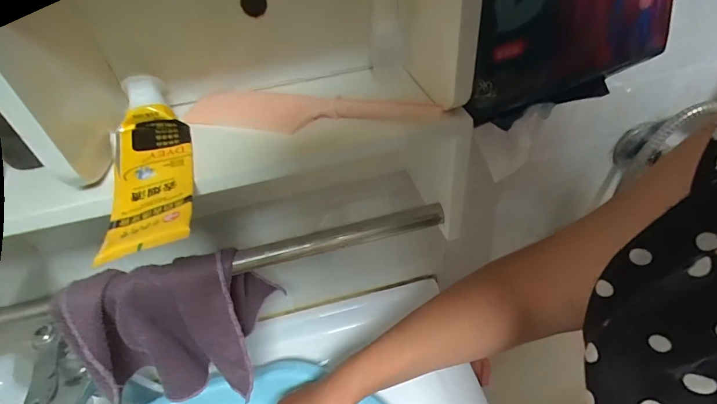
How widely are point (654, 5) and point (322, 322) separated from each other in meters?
0.479

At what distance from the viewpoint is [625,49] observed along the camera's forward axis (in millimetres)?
256

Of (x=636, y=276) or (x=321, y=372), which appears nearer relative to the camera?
(x=636, y=276)

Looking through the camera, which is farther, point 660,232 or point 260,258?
point 260,258

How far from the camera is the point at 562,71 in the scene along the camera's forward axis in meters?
0.256

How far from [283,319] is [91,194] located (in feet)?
1.133

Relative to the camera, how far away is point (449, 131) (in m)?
0.250

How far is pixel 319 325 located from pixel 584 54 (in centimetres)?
44.1

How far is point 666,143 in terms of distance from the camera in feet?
1.390

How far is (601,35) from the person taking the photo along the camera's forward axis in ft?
0.811

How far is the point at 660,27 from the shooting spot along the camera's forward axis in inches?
9.97

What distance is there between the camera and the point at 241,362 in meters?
0.336

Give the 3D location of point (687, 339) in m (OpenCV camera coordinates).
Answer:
(0.158, 0.066, 0.180)

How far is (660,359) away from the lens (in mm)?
185

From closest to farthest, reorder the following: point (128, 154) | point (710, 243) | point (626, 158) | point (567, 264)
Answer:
1. point (710, 243)
2. point (128, 154)
3. point (567, 264)
4. point (626, 158)

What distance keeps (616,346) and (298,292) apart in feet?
1.257

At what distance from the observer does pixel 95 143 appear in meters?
0.256

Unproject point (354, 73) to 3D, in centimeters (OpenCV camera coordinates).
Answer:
(-0.4, -11.1, 32.1)

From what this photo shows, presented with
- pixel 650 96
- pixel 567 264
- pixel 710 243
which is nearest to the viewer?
pixel 710 243

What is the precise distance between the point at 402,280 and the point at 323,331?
0.134 m

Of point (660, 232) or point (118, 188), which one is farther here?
point (118, 188)

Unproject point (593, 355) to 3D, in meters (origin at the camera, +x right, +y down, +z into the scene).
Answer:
(0.132, 0.086, 0.209)

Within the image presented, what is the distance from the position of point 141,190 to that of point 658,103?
0.531 meters
